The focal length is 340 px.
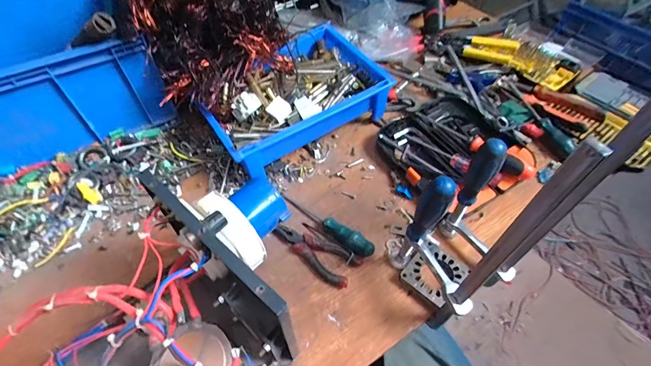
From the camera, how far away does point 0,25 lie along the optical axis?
723mm

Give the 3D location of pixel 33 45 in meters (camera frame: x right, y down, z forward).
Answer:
(-0.667, -0.313, 0.773)

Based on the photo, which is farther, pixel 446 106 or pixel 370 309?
pixel 446 106

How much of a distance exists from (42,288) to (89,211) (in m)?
0.123

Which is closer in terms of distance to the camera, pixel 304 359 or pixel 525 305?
pixel 304 359

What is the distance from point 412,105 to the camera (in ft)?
2.175

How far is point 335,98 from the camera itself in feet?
1.939

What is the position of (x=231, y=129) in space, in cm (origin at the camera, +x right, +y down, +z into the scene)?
(-16.0, -9.1, 57.7)

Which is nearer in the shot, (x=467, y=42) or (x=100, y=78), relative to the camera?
(x=100, y=78)

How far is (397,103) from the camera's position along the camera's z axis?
0.677m

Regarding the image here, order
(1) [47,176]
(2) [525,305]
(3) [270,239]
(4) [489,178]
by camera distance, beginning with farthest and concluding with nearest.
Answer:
(2) [525,305] > (1) [47,176] > (3) [270,239] > (4) [489,178]

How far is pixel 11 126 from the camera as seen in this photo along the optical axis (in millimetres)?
531

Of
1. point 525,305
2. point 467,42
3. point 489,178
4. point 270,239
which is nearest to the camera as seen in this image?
point 489,178

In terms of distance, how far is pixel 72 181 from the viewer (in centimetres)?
56.5

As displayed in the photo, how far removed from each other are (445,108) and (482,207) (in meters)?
0.215

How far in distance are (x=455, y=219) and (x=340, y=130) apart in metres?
0.276

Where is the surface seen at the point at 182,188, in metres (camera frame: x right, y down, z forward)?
(-0.243, 0.009, 0.576)

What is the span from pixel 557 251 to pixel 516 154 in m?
0.825

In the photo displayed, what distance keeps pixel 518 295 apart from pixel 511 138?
28.99 inches

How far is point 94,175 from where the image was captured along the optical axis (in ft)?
1.891

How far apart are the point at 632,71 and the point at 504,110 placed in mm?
1020

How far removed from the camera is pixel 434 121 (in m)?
0.617

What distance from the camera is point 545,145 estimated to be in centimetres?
59.7
